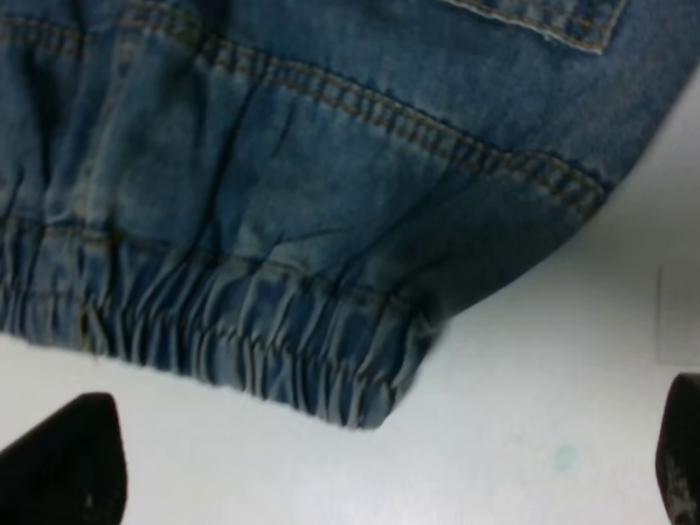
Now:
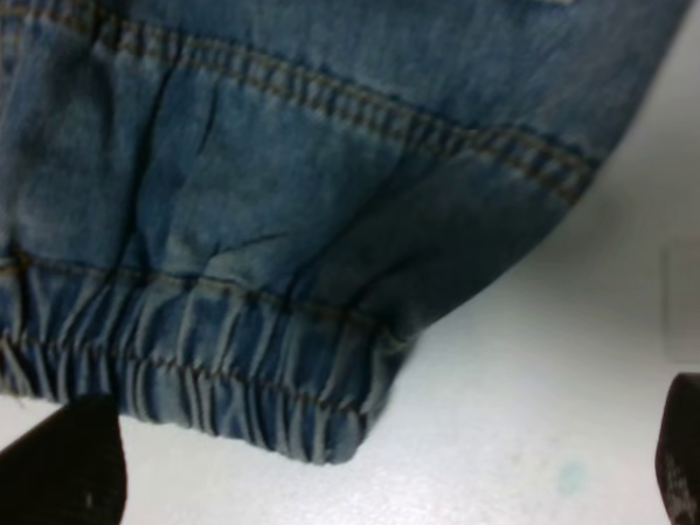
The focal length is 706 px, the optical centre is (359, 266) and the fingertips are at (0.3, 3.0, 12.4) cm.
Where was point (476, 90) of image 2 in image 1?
[513, 121]
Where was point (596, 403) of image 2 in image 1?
[593, 395]
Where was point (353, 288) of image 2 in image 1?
[395, 278]
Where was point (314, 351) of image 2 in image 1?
[357, 330]
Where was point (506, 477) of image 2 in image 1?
[509, 454]
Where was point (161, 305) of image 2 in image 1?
[229, 284]
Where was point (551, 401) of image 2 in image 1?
[553, 390]
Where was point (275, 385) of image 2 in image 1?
[319, 358]
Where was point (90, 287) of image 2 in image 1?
[170, 263]
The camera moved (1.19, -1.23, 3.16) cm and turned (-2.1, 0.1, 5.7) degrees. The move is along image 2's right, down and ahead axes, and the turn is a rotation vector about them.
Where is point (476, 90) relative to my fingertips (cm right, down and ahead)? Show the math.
In image 1: (513, 121)
Lens distortion: small
Without the rotation = (513, 121) rotated by (2.1, -0.1, -5.7) degrees = (496, 79)
Parallax in x = 496 − 476 = 20 px
Pixels from centre = 496 − 359 = 137 px
Depth = (focal length × move right − pixels from centre × move ahead) / parallax = (706 × 1.19 − 137 × 3.16) / 20 = (840.14 − 432.92) / 20 = 407.22 / 20 = 20.4 cm
Right of the camera = (x − centre x) × depth / focal length = (476 − 359) × 20.4 / 706 = 3.4 cm
Down from the camera = (y − centre y) × depth / focal length = (90 − 266) × 20.4 / 706 = -5.1 cm
Offset = (right, down, depth) − fingertips = (3.4, -5.1, 20.4) − (0.3, 3.0, 12.4) = (3.1, -8.1, 8.0) cm
Is that point where the fingertips would close? no
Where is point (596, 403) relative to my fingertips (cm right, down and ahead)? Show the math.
In image 1: (593, 395)
Lens distortion: small
Without the rotation = (593, 395) rotated by (2.1, -0.1, -5.7) degrees = (601, 345)
Parallax in y = 345 − 403 = -58 px
Pixels from centre = 345 − 266 = 79 px
Depth = (focal length × move down − pixels from centre × move ahead) / parallax = (706 × (-1.23) − 79 × 3.16) / (-58) = (-868.38 − 249.64) / (-58) = -1118.02 / (-58) = 19.3 cm
Right of the camera = (x − centre x) × depth / focal length = (596 − 359) × 19.3 / 706 = 6.5 cm
Down from the camera = (y − centre y) × depth / focal length = (403 − 266) × 19.3 / 706 = 3.7 cm
Offset = (right, down, depth) − fingertips = (6.5, 3.7, 19.3) − (0.3, 3.0, 12.4) = (6.2, 0.7, 6.9) cm
Is that point where the fingertips would close? no
